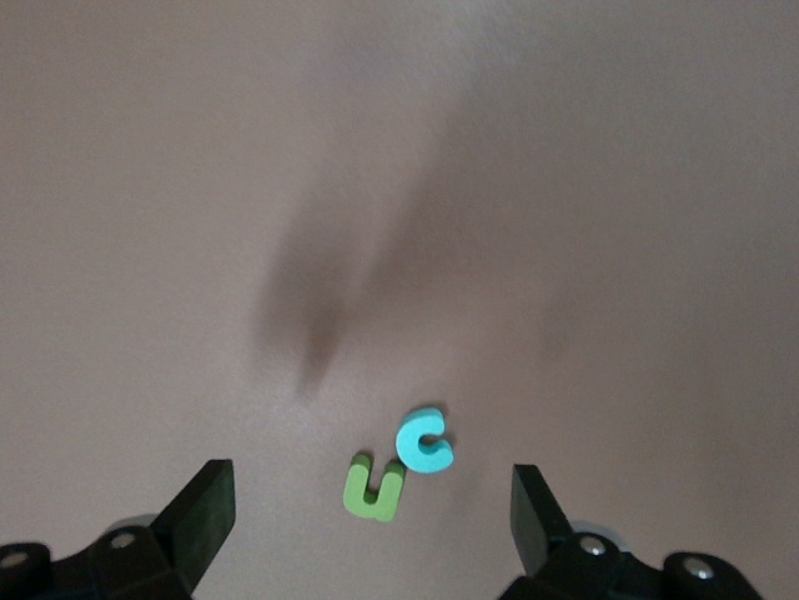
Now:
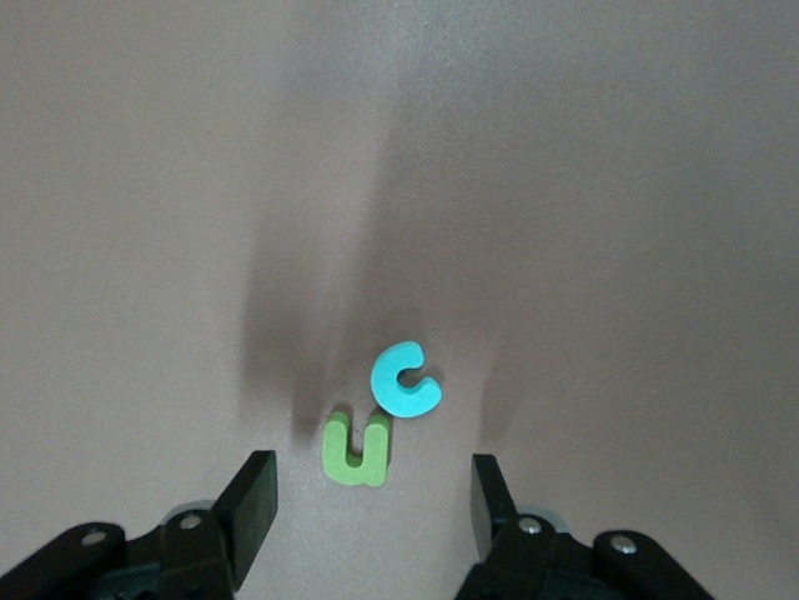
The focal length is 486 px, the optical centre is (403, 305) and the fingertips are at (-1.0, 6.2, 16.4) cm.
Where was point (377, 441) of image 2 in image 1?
[392, 487]
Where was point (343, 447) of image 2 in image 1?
[363, 486]
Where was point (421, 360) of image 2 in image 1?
[442, 428]
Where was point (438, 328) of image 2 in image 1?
[460, 400]
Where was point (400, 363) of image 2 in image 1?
[423, 427]
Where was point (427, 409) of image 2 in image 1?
[439, 468]
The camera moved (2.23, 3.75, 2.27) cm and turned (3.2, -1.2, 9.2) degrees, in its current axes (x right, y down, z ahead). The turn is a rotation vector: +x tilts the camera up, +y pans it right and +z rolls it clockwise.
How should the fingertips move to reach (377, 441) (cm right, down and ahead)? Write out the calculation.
Match in image 1: (392, 487)
Lens distortion: small
Without the rotation = (392, 487) rotated by (-3.2, 1.2, -9.2) degrees = (434, 517)
Disparity in y = 517 − 441 = 76 px
Pixels from centre = 517 − 305 = 212 px
Depth = (focal length × move down − pixels from centre × move ahead) ÷ disparity = (486 × 3.75 − 212 × 2.27) ÷ 76 = (1822.5 − 481.24) ÷ 76 = 1341.26 ÷ 76 = 17.6 cm
Right of the camera = (x − centre x) × depth ÷ focal length = (377 − 403) × 17.6 ÷ 486 = -0.9 cm
Down from the camera = (y − centre y) × depth ÷ focal length = (441 − 305) × 17.6 ÷ 486 = 4.9 cm
From the fingertips = (right, down, depth) − fingertips = (-0.9, 4.9, 17.6) − (-1.0, 6.2, 16.4) = (0.1, -1.3, 1.2) cm
Would the fingertips close on that exact spot? maybe
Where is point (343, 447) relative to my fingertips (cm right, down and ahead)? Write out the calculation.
Match in image 1: (363, 486)
Lens distortion: small
Without the rotation = (363, 486) rotated by (-3.2, 1.2, -9.2) degrees = (405, 521)
Disparity in y = 521 − 447 = 74 px
Pixels from centre = 521 − 305 = 216 px
Depth = (focal length × move down − pixels from centre × move ahead) ÷ disparity = (486 × 3.75 − 216 × 2.27) ÷ 74 = (1822.5 − 490.32) ÷ 74 = 1332.18 ÷ 74 = 18.0 cm
Right of the camera = (x − centre x) × depth ÷ focal length = (343 − 403) × 18.0 ÷ 486 = -2.2 cm
Down from the camera = (y − centre y) × depth ÷ focal length = (447 − 305) × 18.0 ÷ 486 = 5.3 cm
From the fingertips = (right, down, depth) − fingertips = (-2.2, 5.3, 18.0) − (-1.0, 6.2, 16.4) = (-1.2, -0.9, 1.6) cm
Would the fingertips close on that exact spot? no
